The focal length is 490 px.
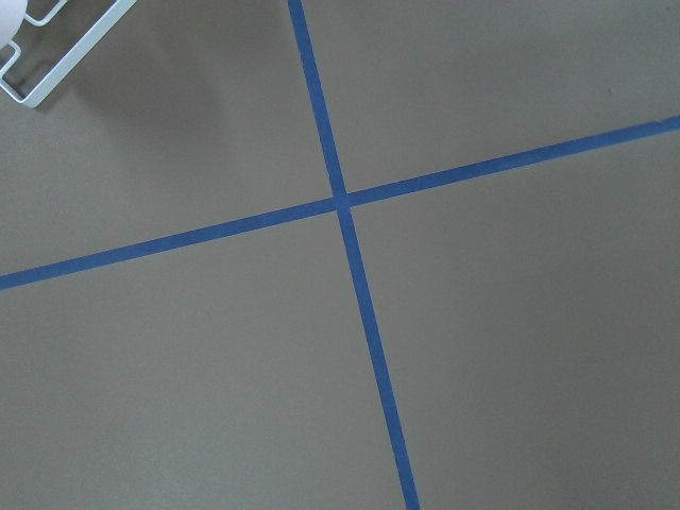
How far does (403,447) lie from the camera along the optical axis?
35.6cm

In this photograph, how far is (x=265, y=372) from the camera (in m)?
0.356

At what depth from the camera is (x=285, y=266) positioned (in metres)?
0.354

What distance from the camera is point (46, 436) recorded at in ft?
1.183

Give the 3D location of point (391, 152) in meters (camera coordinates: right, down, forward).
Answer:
(0.036, -0.075, 0.350)

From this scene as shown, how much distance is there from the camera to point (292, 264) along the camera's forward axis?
1.159 feet

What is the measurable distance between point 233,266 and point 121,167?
10.6 cm

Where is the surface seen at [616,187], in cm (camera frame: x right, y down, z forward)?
(19.5, -5.0, 34.8)

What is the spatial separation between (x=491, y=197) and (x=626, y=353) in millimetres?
147

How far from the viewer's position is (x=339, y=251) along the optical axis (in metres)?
0.353

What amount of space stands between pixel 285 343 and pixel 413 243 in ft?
0.382

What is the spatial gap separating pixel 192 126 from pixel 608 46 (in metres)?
0.298

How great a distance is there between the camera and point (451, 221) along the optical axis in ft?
1.150

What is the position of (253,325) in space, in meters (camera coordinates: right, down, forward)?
(-0.063, 0.049, 0.355)

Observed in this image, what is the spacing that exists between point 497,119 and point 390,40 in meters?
0.094

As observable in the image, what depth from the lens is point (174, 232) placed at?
354mm

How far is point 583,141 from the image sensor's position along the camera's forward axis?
347 millimetres

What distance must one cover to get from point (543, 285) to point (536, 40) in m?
0.172
